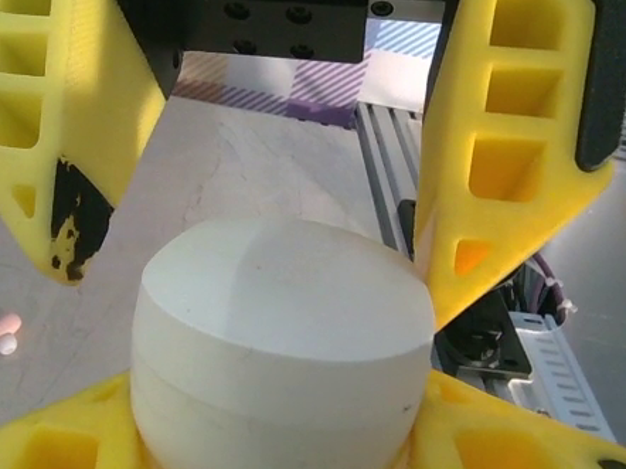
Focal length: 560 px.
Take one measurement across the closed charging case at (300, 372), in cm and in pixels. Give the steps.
Physical size ≈ 3.6 cm
Edge pixels: (132, 354), (423, 386)
Size in the image = √((423 - 132)² + (386 - 354)²) = 293 px
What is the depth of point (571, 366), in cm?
43.8
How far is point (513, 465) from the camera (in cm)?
6.7
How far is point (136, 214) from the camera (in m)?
0.469
